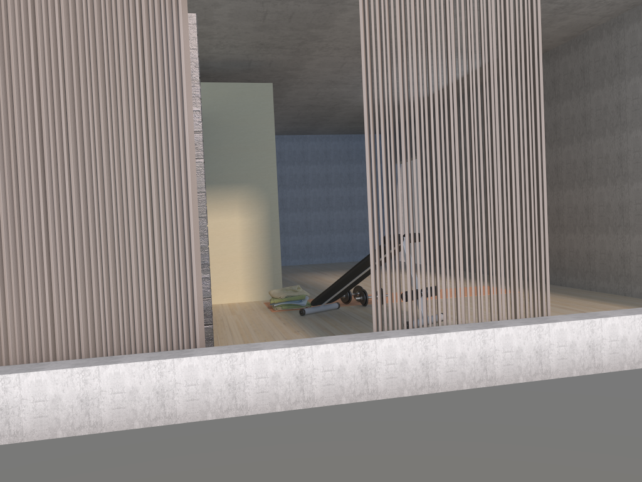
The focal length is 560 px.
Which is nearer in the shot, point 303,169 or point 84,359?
point 84,359

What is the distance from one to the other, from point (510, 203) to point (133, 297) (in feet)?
7.01

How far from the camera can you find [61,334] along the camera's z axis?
2725 millimetres

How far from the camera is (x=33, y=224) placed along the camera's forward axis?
2.68 metres

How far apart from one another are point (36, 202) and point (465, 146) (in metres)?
7.10

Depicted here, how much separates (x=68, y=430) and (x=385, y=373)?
1526mm

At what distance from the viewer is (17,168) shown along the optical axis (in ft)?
8.70

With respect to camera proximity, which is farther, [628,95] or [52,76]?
[628,95]

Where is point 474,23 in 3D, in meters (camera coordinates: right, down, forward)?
(1.51, -2.15, 5.49)

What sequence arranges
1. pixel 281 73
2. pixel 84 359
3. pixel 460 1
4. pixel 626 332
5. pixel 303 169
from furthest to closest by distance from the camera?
pixel 303 169
pixel 281 73
pixel 460 1
pixel 626 332
pixel 84 359

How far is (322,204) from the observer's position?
11990 mm

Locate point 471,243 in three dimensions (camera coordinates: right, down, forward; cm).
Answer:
(86, 2, 317)

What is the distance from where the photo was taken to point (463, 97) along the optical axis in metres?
8.64

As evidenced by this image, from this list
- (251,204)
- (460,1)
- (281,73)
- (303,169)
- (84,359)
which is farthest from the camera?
(303,169)

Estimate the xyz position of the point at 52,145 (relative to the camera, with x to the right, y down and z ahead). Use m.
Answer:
(-1.29, -0.46, 2.68)

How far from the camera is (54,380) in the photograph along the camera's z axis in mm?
2510

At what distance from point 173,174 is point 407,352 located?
1.51m

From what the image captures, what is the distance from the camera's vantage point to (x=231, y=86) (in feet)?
20.8

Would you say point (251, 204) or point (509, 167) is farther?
point (251, 204)

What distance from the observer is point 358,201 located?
1217 centimetres

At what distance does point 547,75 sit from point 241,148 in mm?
3706

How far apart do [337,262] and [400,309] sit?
29.5 feet

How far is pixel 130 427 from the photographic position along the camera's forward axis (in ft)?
8.48
